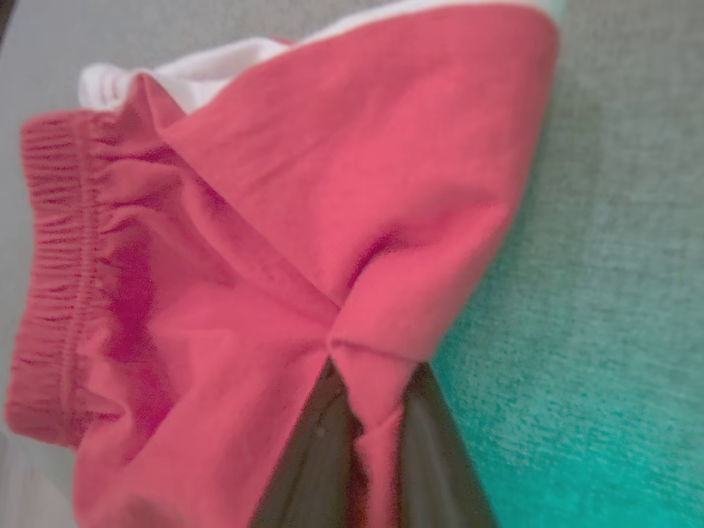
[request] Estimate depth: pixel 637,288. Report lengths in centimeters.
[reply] 7.4 centimeters
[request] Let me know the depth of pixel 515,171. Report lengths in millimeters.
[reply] 75 millimeters
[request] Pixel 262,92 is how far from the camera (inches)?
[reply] 3.6 inches
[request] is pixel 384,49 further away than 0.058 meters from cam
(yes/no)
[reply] yes
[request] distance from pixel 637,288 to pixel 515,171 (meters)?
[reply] 0.037 meters
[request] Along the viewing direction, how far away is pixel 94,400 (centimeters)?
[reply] 11.7 centimeters
